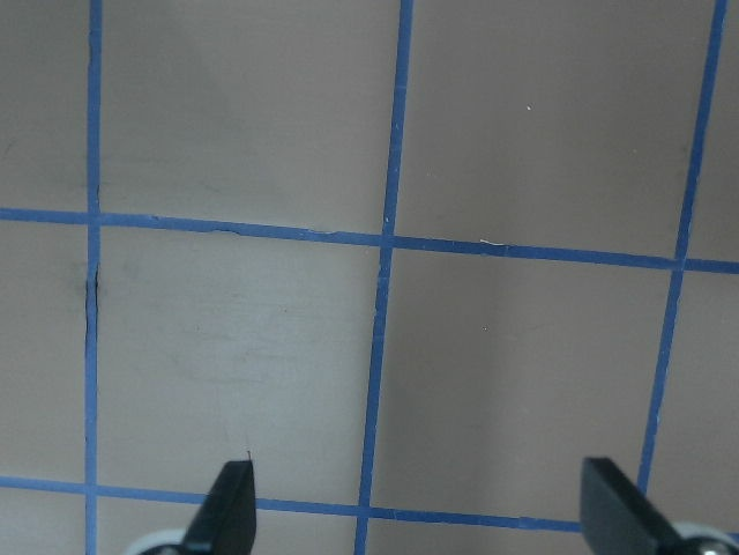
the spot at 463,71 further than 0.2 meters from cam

yep

